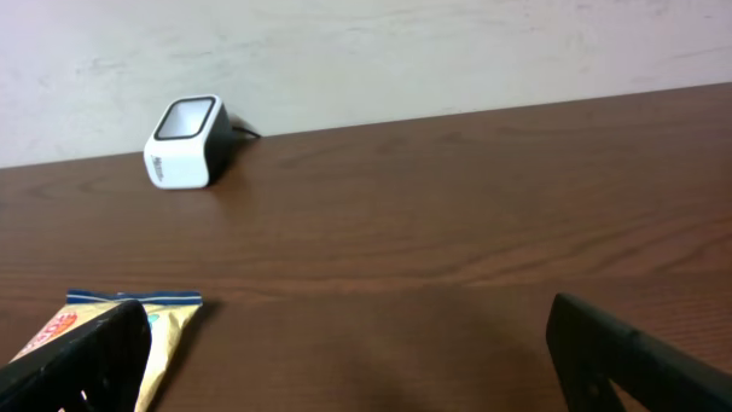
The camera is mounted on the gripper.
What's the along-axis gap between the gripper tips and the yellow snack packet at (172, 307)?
6.5 in.
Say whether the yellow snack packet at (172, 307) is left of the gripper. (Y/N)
Y.
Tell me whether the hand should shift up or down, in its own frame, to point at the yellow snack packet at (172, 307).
Down.
